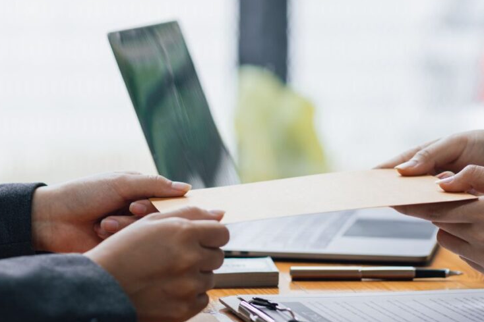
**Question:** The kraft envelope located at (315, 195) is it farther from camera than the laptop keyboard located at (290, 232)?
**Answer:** Nope

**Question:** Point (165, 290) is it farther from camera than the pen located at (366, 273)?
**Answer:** Nope

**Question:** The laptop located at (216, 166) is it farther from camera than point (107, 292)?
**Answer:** Yep

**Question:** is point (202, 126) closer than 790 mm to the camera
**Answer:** Nope

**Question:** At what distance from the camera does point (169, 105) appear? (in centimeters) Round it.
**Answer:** 112 cm

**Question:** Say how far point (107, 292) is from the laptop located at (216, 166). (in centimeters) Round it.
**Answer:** 37 cm

